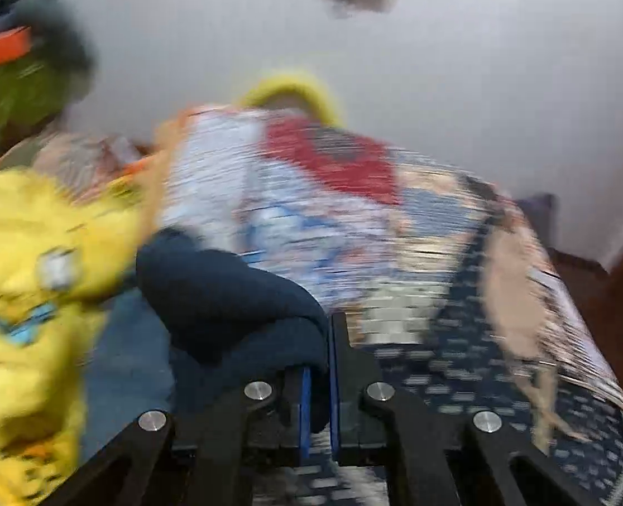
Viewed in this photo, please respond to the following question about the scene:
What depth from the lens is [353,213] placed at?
48.8 centimetres

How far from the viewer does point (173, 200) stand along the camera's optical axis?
36.3 centimetres

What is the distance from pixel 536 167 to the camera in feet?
4.21

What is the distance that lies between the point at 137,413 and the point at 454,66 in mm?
1320

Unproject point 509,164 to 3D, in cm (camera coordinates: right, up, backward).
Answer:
(86.6, 38.0, -129.0)

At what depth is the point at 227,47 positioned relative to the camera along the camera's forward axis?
1.03m

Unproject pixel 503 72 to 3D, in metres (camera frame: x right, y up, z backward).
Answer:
(0.732, 0.681, -1.026)

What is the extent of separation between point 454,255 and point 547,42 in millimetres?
1170

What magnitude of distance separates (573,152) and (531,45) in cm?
57.5

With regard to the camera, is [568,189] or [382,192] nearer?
[382,192]

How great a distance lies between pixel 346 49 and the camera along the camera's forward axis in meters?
1.04

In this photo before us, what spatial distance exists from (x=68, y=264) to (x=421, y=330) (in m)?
0.37

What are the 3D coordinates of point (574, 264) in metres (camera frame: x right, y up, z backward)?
(1.624, -0.089, -1.669)

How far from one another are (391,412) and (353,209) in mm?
435

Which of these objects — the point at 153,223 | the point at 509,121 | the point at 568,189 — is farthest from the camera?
the point at 568,189

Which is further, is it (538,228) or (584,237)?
(584,237)

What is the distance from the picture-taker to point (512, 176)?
4.354 ft

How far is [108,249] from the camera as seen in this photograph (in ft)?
1.04

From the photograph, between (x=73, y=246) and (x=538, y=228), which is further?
(x=538, y=228)

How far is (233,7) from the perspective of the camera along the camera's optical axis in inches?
36.76

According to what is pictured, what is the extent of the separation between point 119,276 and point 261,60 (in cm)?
103.4

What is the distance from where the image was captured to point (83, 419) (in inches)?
8.38

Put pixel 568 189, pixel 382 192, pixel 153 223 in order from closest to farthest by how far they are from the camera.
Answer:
1. pixel 153 223
2. pixel 382 192
3. pixel 568 189
